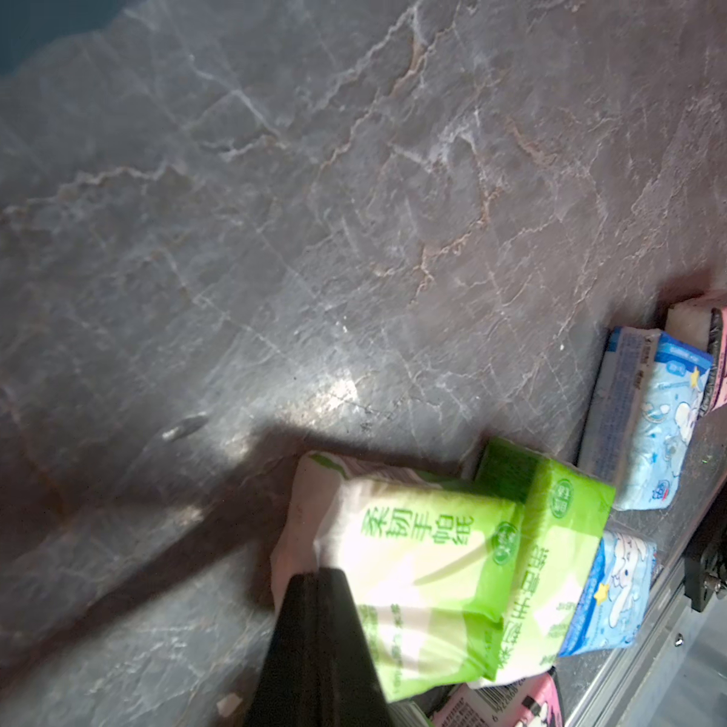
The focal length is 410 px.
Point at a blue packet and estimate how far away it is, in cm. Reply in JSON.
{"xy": [614, 601], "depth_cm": 17.3}
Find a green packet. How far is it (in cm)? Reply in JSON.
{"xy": [565, 498], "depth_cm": 13.9}
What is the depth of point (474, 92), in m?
0.122
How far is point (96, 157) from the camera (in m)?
0.076
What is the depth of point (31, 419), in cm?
7.8
